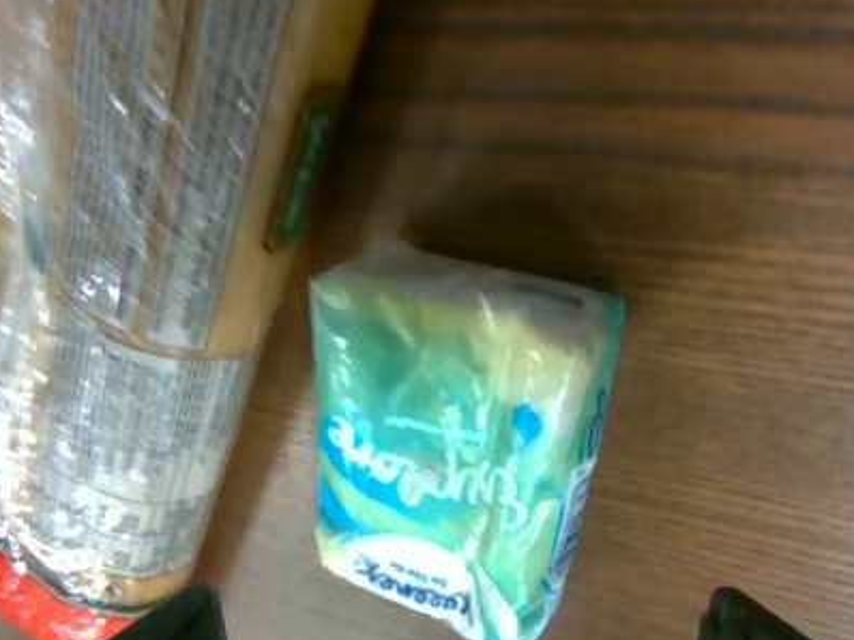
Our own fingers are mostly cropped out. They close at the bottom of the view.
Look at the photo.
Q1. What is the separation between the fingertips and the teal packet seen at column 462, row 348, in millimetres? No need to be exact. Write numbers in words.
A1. forty-five millimetres

